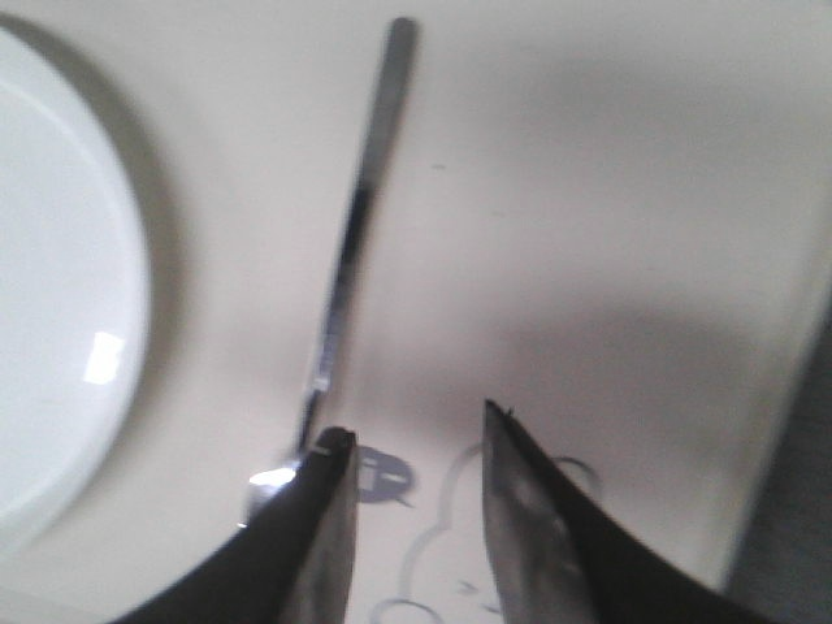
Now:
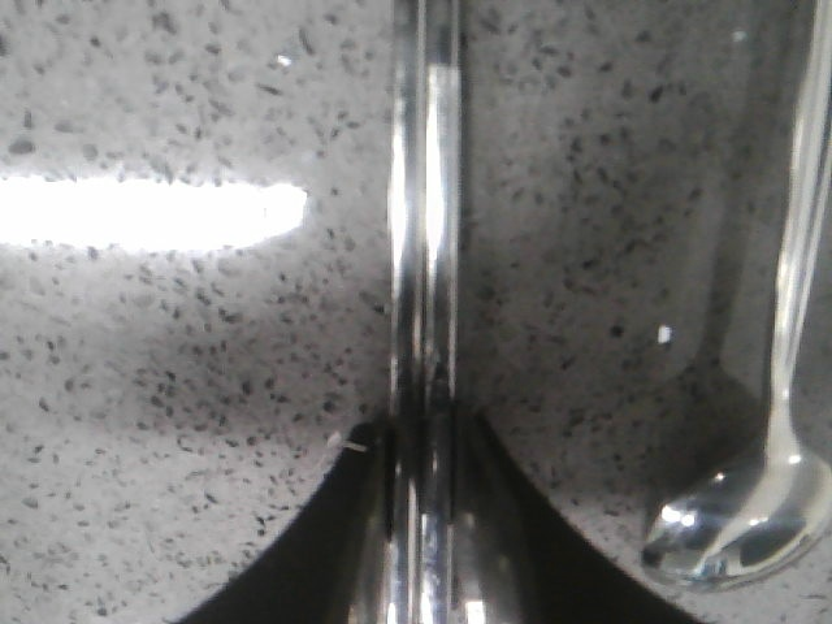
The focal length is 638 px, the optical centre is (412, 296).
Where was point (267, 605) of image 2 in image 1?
on the gripper
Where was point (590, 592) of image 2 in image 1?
on the gripper
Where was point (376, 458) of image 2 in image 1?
on the gripper
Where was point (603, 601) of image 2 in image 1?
on the gripper
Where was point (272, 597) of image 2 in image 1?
on the gripper
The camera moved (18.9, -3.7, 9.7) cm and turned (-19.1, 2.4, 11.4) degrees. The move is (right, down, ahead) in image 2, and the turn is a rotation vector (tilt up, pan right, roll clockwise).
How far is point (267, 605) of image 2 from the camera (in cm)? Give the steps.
Same point in image 1: it moves with the camera, so can't triangulate
Depth ≈ 6.4 cm
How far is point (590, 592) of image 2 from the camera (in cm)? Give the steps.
Same point in image 1: it moves with the camera, so can't triangulate
Depth ≈ 6.5 cm
